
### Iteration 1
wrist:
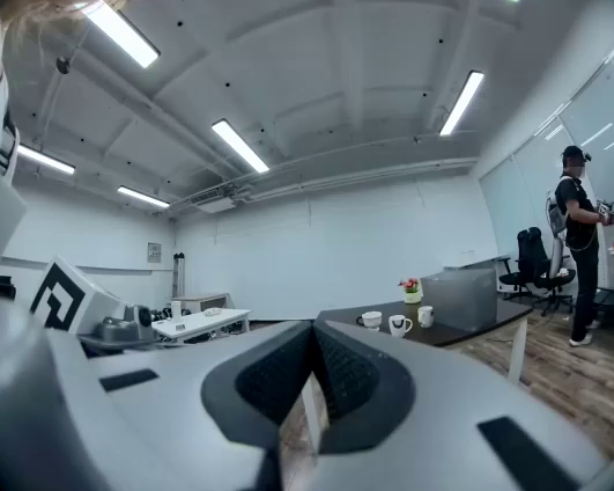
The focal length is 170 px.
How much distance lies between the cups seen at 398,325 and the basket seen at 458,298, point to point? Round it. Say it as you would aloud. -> one foot

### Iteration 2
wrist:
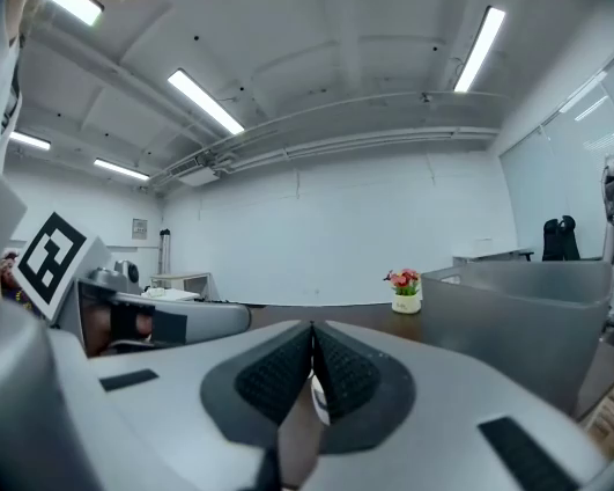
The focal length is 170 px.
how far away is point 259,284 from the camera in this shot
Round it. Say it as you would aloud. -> eleven feet
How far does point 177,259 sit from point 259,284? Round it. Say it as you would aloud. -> nine feet
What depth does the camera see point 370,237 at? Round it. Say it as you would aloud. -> nine feet

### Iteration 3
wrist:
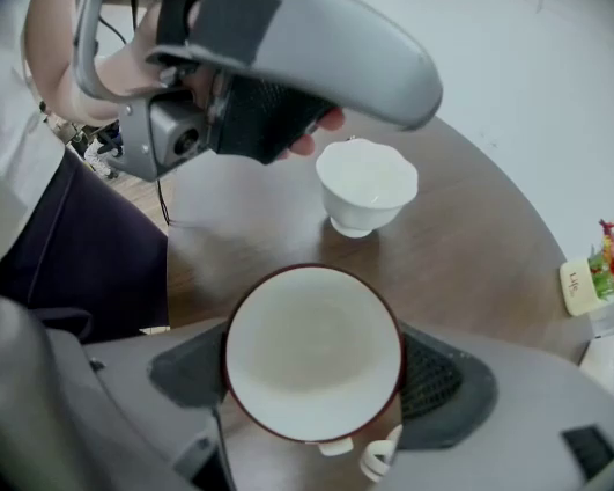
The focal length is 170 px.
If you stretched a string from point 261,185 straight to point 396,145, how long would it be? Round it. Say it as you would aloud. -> one foot
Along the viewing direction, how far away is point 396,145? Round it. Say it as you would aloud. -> one foot
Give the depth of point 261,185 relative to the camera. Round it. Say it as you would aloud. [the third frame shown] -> one foot
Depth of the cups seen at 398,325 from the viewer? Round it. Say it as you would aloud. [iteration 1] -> two feet
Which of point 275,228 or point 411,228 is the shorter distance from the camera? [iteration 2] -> point 411,228
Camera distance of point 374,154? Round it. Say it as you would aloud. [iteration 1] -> eleven feet
